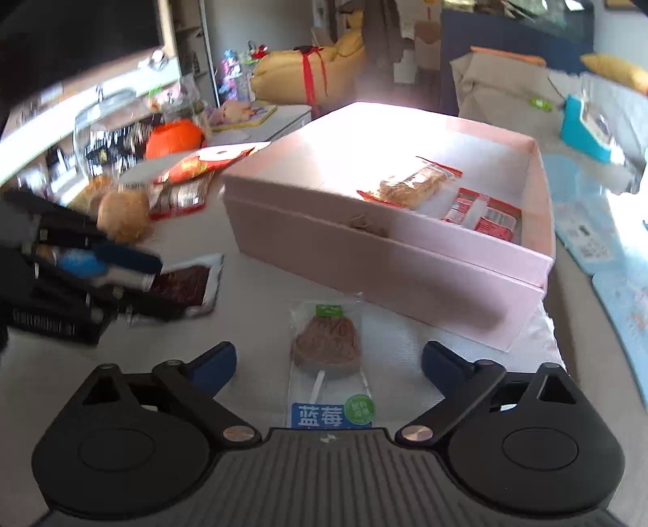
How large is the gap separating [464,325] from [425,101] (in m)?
2.926

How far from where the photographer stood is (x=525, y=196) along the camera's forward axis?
224mm

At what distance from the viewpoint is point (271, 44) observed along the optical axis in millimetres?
3060

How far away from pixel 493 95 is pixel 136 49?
2316mm

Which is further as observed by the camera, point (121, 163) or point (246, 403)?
point (121, 163)

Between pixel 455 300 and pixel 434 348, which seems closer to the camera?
pixel 434 348

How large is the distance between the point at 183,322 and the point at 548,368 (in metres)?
0.194

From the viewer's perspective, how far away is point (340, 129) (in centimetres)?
27.4

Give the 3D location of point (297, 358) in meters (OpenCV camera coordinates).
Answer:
(-0.016, 0.045, 0.156)

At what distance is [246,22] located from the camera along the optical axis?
8.338 ft

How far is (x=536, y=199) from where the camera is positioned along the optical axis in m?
0.173

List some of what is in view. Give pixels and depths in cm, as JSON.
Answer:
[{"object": "blue label", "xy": [317, 416], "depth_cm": 12.8}]

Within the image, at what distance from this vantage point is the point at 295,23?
3275 mm

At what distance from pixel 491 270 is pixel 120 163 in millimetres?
837

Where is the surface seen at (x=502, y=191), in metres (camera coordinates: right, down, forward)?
(0.176, -0.084, 0.259)

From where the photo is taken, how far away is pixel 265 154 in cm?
21.0

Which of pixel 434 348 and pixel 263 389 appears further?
pixel 263 389

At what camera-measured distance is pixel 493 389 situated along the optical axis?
2.74 inches
